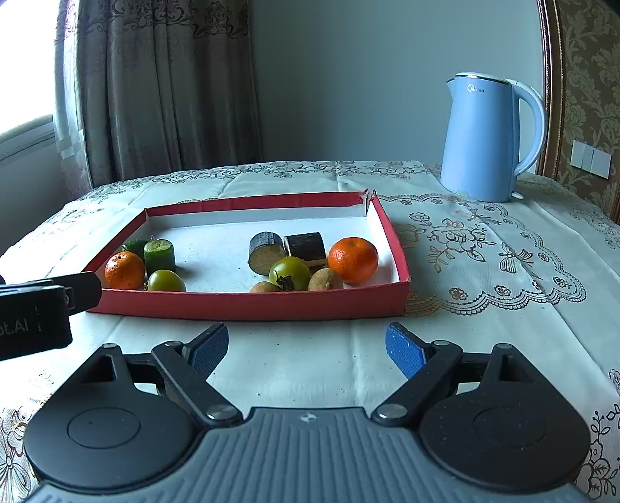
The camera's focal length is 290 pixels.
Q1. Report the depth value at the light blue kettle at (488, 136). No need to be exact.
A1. 40 cm.

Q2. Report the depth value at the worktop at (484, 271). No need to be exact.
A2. 27 cm.

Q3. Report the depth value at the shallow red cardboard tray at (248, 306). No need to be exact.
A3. 21 cm.

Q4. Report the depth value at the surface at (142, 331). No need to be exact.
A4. 22 cm.

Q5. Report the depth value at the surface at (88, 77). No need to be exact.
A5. 55 cm.

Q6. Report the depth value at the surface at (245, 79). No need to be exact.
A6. 117 cm.

